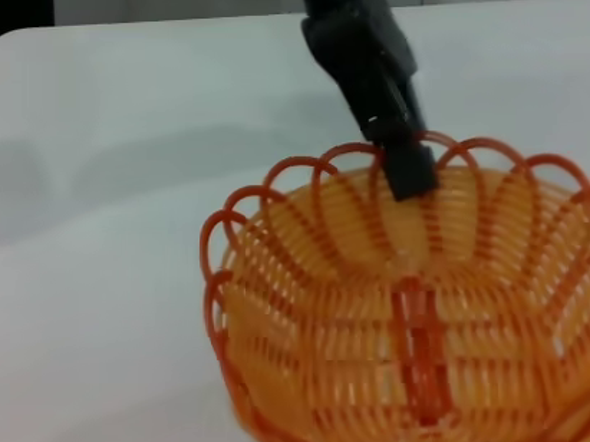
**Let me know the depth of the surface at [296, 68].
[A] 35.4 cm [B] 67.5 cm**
B

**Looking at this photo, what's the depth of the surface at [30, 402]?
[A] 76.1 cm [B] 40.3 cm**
B

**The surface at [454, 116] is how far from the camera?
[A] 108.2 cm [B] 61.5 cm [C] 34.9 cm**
B

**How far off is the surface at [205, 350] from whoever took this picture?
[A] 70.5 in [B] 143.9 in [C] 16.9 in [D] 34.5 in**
C

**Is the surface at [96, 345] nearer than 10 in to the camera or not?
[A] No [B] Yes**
A

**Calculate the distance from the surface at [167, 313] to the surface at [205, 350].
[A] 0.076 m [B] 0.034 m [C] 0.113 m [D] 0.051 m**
B

